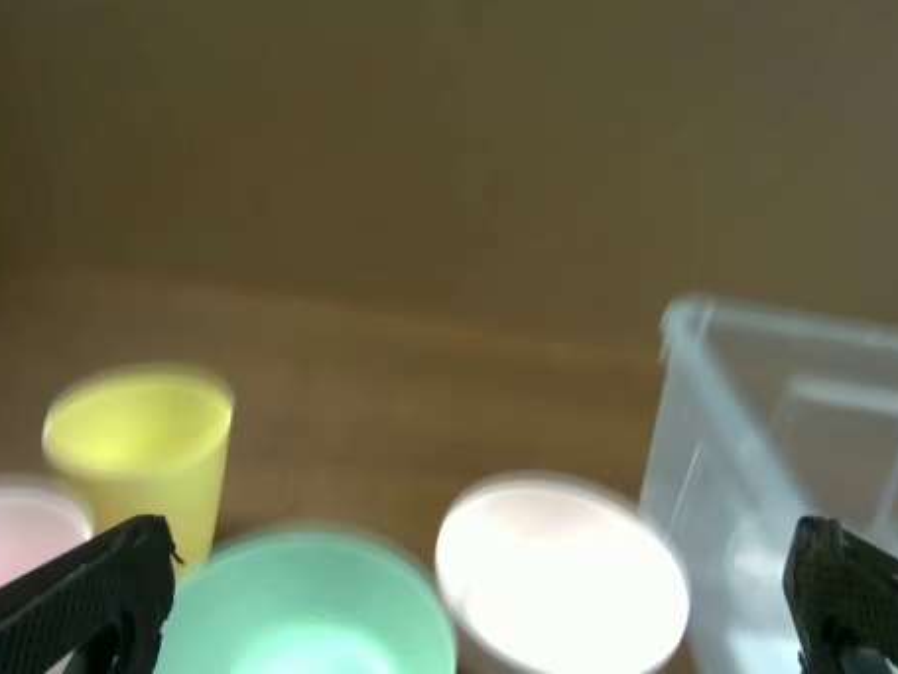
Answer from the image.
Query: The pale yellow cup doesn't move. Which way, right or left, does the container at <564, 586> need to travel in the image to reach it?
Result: Left.
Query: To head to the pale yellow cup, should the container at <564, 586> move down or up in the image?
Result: Up.
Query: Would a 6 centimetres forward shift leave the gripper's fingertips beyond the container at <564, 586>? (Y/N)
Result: N.
